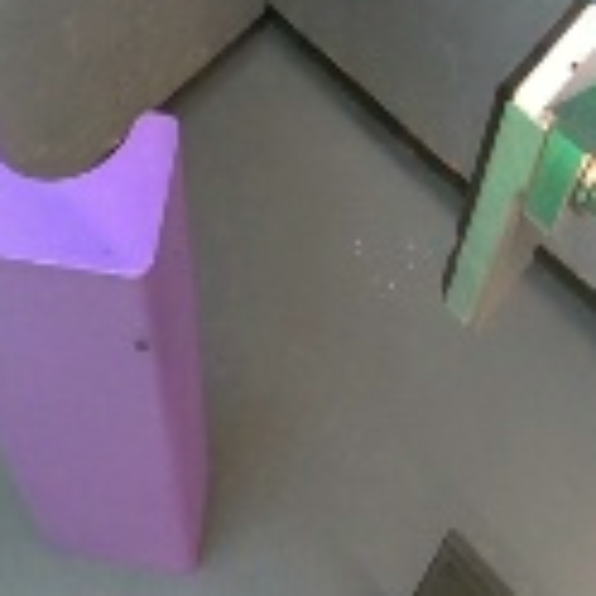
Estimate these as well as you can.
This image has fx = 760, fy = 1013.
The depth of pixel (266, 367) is 32 centimetres.
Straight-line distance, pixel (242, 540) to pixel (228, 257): 10 centimetres.
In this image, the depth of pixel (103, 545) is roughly 27 centimetres.
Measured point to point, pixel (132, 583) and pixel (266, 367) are 9 centimetres apart.
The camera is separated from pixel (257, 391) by 32 centimetres.
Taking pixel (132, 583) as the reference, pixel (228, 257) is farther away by 6 centimetres.
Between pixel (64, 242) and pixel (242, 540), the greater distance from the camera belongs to pixel (242, 540).
